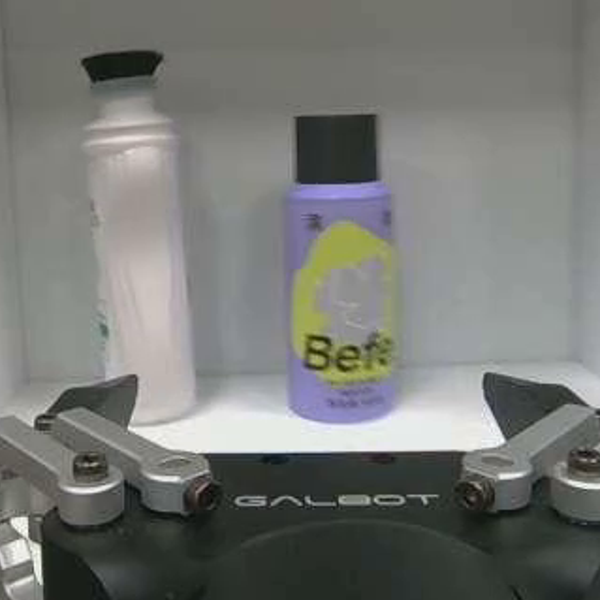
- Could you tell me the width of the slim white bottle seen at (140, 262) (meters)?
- Approx. 0.035 m.
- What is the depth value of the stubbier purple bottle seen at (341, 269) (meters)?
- Approx. 0.286 m.
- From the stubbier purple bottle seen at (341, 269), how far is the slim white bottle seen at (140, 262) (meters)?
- Approx. 0.078 m.
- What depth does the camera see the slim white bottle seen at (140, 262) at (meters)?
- Approx. 0.289 m.
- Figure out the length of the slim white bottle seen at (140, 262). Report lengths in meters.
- Approx. 0.146 m.
